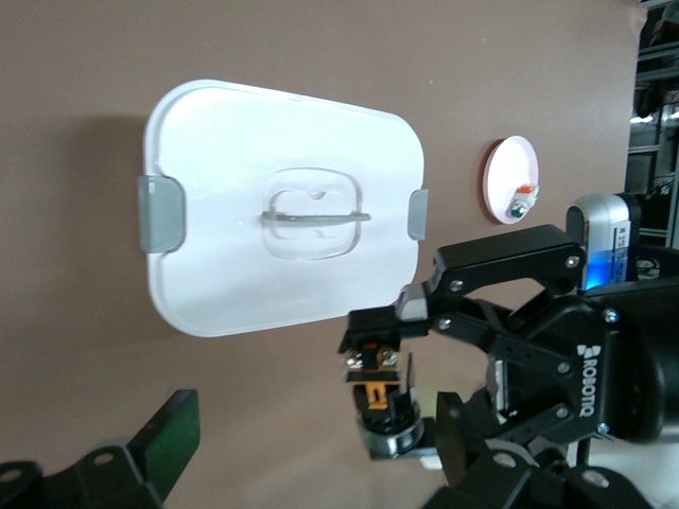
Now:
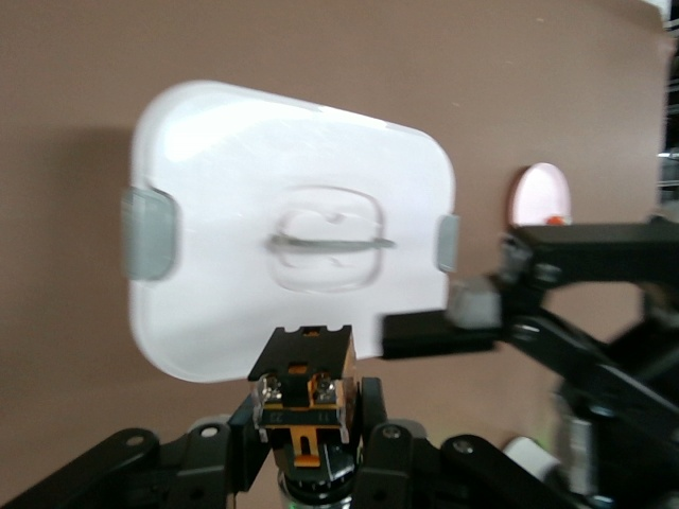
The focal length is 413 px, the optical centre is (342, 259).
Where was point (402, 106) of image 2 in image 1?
[380, 86]
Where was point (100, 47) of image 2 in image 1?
[101, 40]
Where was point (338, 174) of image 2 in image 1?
[321, 156]
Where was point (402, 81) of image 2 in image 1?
[380, 61]
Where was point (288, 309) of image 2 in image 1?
[279, 274]
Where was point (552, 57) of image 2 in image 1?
[525, 33]
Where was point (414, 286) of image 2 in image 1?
[390, 253]
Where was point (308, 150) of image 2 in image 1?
[293, 136]
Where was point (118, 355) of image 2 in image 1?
[131, 318]
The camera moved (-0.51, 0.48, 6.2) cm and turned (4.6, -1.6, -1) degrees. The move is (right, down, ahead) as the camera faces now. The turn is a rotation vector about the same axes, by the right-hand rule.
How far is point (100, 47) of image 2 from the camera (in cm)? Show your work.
Same point in image 1: (101, 40)
Lens distortion: small
With the camera's turn undone = (101, 40) rotated by (-4.6, 1.6, 1) degrees = (128, 80)
Parallax in y = 80 - 47 = 33 px
Pixels from centre = 80 - 259 = -179 px
Depth = (focal length * move down - pixels from centre * move ahead) / parallax = (413 * 0.48 - (-179) * 6.2) / 33 = (198.24 - (-1109.8)) / 33 = 1308.04 / 33 = 39.6 cm
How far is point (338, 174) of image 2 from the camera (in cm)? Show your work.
Same point in image 1: (321, 156)
Lens distortion: small
With the camera's turn undone = (321, 156) rotated by (-4.6, 1.6, 1) degrees = (334, 190)
Parallax in y = 190 - 174 = 16 px
Pixels from centre = 190 - 259 = -69 px
Depth = (focal length * move down - pixels from centre * move ahead) / parallax = (413 * 0.48 - (-69) * 6.2) / 16 = (198.24 - (-427.8)) / 16 = 626.04 / 16 = 39.1 cm
